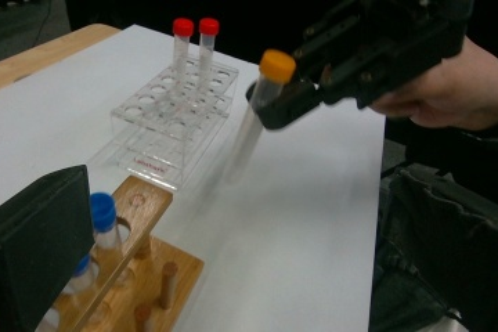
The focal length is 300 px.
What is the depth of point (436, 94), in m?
0.205
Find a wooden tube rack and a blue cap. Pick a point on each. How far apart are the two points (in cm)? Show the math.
Wooden tube rack: at (126, 291), depth ≈ 22.6 cm
Blue cap: at (104, 215), depth ≈ 14.8 cm
Difference in the image plane ≈ 7.1 cm
Depth difference = 22.6 − 14.8 = 7.8 cm
Straight-line distance = √(difference in the image plane² + depth difference²) = √(7.1² + 7.8²) = 10.5 cm
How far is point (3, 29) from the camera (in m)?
1.820
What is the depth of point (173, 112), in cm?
30.0
